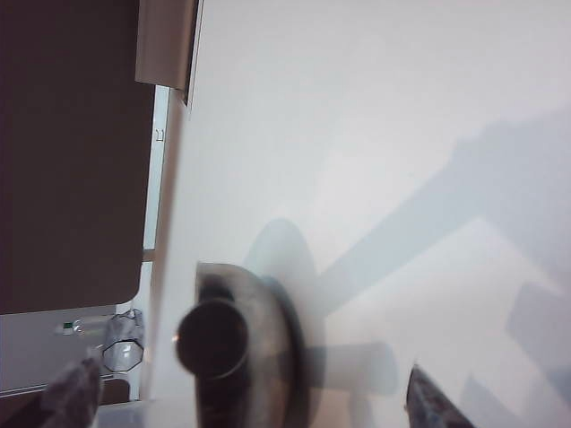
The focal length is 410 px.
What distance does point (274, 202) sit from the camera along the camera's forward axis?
26.5cm

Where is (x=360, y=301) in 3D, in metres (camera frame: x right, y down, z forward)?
(0.033, 0.038, 0.177)

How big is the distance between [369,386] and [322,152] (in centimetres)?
11.2

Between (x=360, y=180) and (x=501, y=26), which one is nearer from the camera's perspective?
(x=501, y=26)

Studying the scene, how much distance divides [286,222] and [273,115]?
7.4 cm

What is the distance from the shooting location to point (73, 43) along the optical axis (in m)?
0.530

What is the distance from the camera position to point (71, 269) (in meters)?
0.684

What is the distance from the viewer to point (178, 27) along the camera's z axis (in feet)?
1.774

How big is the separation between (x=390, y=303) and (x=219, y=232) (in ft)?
0.803

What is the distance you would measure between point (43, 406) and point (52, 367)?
1.731 m

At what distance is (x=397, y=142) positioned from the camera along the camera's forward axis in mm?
158

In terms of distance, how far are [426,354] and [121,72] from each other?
1.859 feet

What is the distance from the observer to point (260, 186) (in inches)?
11.37

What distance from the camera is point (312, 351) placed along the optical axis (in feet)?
0.704

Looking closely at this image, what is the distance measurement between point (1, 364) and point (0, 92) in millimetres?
1280

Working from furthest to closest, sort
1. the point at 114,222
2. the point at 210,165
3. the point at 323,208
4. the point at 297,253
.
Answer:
the point at 114,222 → the point at 210,165 → the point at 297,253 → the point at 323,208

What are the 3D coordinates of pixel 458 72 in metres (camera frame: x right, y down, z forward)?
(0.056, -0.046, 0.132)

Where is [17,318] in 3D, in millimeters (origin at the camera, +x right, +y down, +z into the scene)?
(-893, 347, 1373)

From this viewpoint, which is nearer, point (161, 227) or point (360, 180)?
point (360, 180)

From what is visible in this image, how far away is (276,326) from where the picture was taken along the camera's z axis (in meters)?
0.220

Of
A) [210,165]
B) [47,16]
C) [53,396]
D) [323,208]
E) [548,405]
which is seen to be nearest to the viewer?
[53,396]

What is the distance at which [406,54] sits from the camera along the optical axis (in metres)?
0.154

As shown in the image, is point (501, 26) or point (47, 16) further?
point (47, 16)
